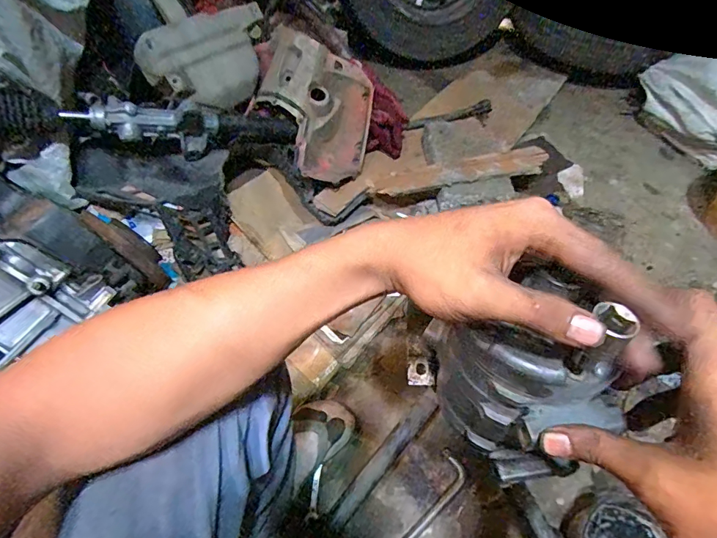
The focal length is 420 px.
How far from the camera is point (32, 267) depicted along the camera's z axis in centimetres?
55.7

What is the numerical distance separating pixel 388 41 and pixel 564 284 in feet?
4.030

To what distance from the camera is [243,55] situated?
37.76 inches

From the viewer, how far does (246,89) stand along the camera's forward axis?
974 millimetres

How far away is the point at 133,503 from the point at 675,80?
4.568ft

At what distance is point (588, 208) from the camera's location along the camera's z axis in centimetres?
101.7

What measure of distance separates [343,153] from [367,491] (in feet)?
2.330

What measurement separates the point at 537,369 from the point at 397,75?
1.254 m

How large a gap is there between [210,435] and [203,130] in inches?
29.41

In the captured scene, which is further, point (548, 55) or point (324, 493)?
point (548, 55)

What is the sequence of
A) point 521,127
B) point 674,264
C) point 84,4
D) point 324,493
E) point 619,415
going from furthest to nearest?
point 521,127, point 674,264, point 84,4, point 324,493, point 619,415

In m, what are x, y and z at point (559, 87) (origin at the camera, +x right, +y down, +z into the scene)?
(0.595, -0.537, 1.250)

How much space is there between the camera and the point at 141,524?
0.937 ft

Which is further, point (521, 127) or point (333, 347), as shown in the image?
point (521, 127)

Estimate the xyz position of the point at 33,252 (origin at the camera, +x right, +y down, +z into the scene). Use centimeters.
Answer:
(-42.6, -2.2, 55.4)

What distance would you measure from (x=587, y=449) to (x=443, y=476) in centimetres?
54.9

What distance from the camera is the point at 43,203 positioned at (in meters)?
0.564

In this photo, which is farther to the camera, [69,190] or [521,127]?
[521,127]

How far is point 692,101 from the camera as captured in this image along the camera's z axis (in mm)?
1041

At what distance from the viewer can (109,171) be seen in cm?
85.8

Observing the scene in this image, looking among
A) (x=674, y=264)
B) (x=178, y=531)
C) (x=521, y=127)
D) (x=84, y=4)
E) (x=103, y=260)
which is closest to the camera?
(x=178, y=531)

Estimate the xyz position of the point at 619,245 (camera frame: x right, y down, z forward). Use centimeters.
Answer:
(60.6, -5.4, 98.3)

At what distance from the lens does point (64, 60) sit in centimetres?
77.9
